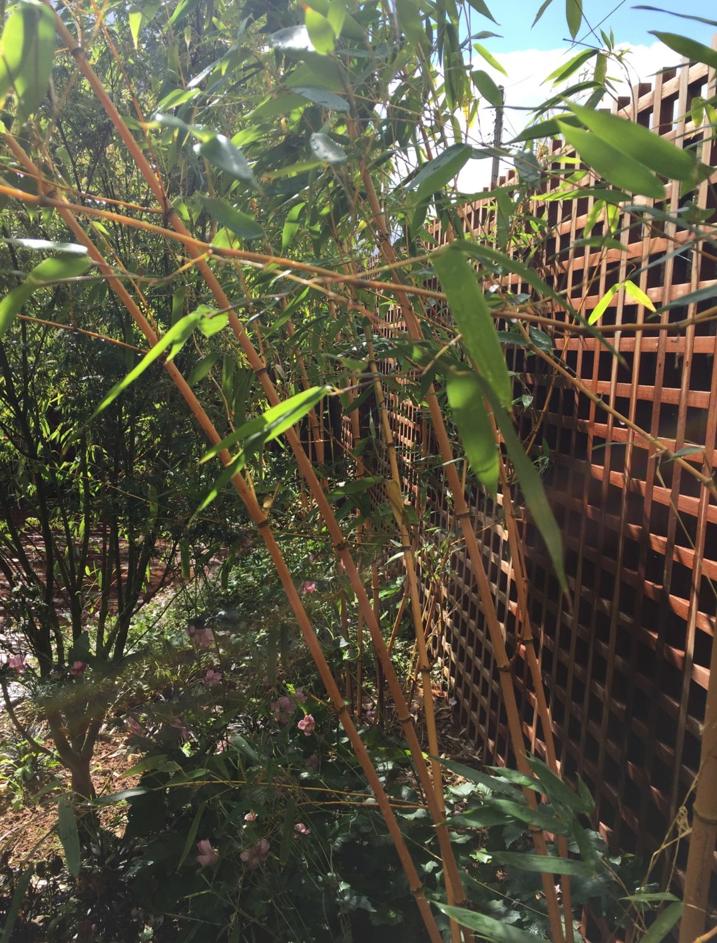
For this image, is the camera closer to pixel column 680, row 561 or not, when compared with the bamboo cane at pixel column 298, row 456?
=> no
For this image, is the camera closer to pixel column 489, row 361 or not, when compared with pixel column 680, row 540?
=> yes
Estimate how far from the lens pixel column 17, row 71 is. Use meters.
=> 1.06
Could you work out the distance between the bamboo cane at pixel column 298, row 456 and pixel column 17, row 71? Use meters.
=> 0.80
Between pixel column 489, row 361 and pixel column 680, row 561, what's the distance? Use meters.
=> 1.24
